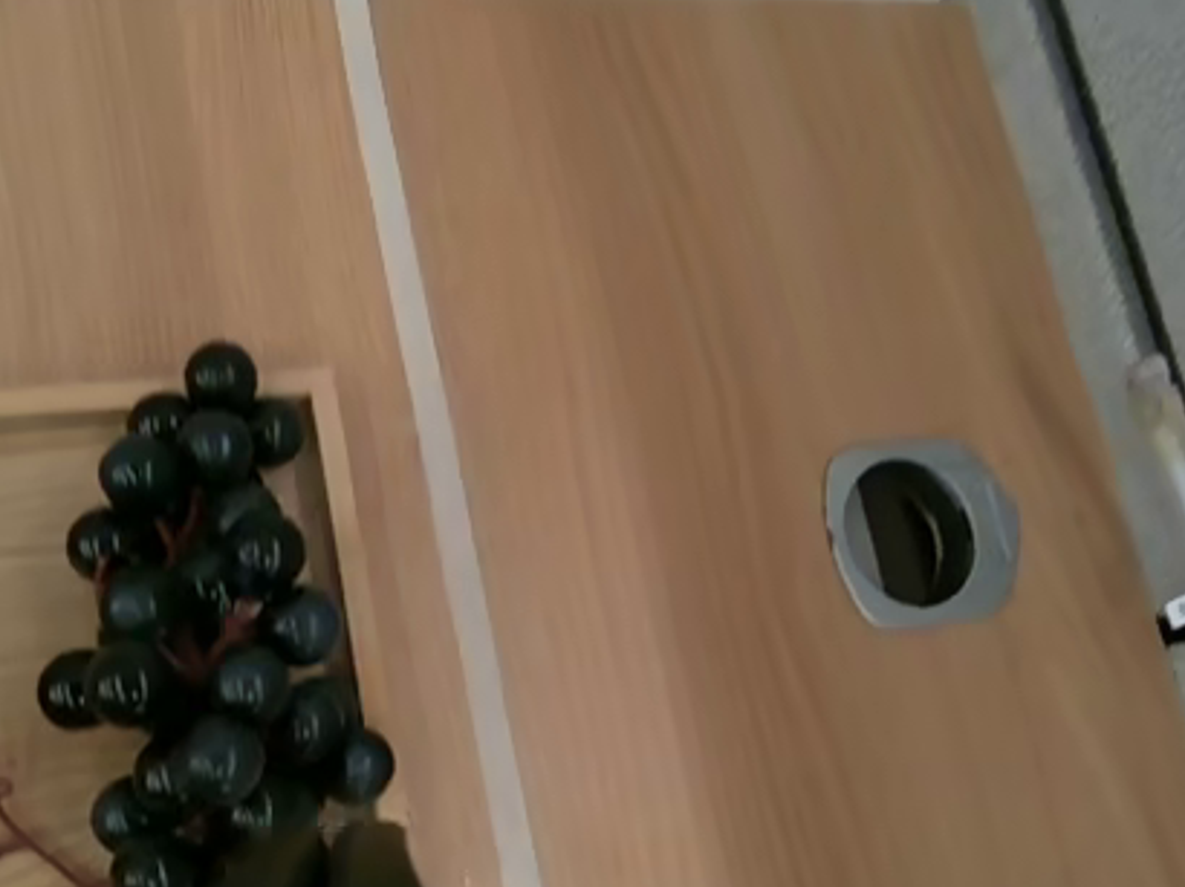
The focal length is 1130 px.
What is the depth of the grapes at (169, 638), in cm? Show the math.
Actual size ≈ 7.3 cm
Opposite edges: (42, 674), (329, 595)
Apparent size = √((329 − 42)² + (674 − 595)²) = 298 px
Depth = focal length × actual size / apparent size = 1130 × 7.3 / 298 = 27.7 cm
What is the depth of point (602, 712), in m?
0.359
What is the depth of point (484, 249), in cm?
38.3
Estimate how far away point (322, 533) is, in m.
0.337
